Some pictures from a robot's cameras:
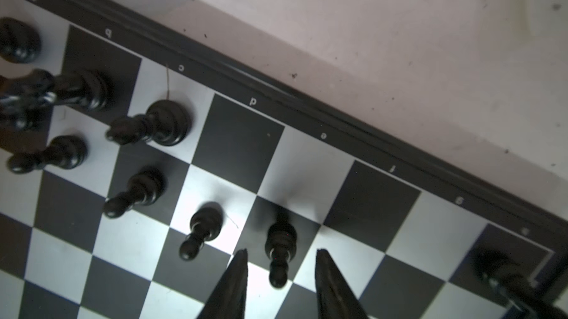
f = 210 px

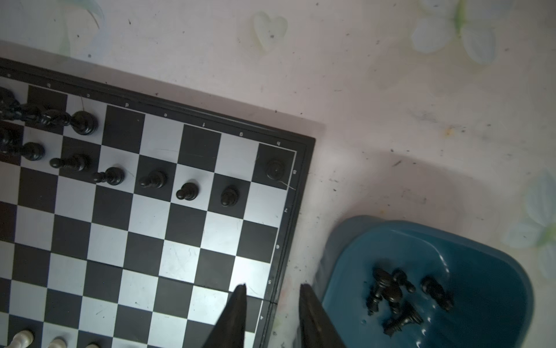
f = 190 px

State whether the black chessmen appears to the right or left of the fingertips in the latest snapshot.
left
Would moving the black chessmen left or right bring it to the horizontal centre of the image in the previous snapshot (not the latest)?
right
